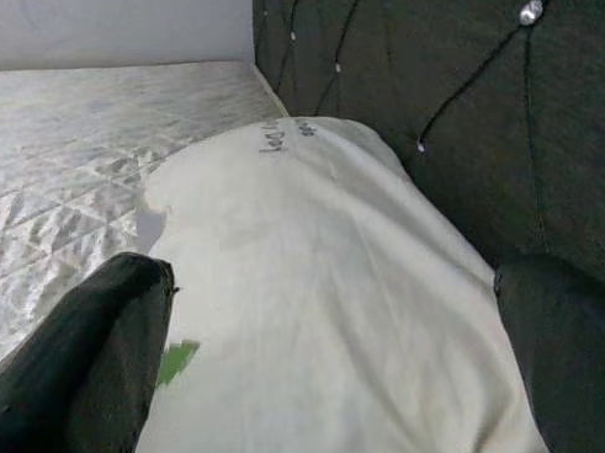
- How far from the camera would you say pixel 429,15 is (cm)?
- About 49.4 cm.
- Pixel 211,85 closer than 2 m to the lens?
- yes
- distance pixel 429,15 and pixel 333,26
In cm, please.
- Best guess: 28.7 cm.
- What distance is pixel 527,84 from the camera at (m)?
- Approximately 0.372 m.
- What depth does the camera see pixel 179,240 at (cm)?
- 46.3 cm.
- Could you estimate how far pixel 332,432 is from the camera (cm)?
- Somewhere near 29.8 cm.
